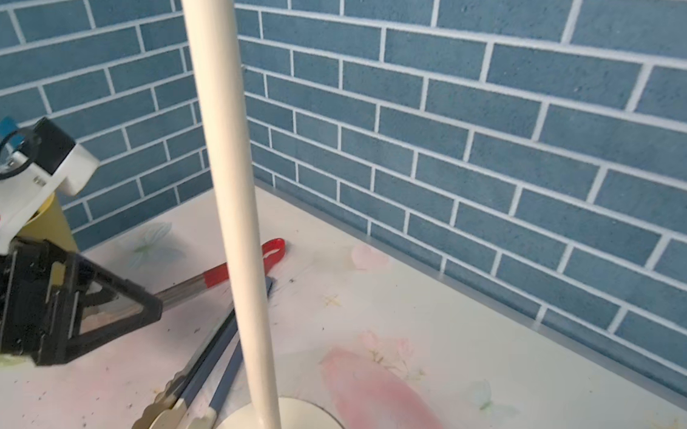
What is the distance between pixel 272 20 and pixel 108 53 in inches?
9.40

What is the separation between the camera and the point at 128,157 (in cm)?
63.0

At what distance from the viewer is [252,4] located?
621mm

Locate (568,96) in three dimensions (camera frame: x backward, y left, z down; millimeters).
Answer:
(-417, -197, -97)

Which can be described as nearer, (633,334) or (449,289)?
(633,334)

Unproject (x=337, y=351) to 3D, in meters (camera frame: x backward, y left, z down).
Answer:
(-0.449, 0.009, 0.143)

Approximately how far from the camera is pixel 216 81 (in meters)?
0.15

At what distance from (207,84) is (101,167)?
559 millimetres

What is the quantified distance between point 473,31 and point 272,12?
294 millimetres

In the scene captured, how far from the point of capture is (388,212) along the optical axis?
0.61 m

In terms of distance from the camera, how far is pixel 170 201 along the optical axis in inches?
28.48

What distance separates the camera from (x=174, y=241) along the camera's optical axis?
59.5cm

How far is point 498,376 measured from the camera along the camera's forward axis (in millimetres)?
436

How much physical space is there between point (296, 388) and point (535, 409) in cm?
22.8

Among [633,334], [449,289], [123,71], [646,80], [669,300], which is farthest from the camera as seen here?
[123,71]

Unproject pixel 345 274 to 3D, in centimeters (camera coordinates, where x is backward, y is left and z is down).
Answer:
(-55.2, 0.0, 7.7)

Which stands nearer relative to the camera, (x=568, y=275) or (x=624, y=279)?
(x=624, y=279)

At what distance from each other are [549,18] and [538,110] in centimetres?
7.4

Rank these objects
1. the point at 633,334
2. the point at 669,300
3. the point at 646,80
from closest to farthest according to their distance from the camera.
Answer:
1. the point at 646,80
2. the point at 669,300
3. the point at 633,334

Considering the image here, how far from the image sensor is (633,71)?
383mm

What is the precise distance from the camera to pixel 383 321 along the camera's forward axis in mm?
488

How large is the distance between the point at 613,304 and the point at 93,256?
2.137 ft

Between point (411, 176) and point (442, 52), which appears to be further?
point (411, 176)
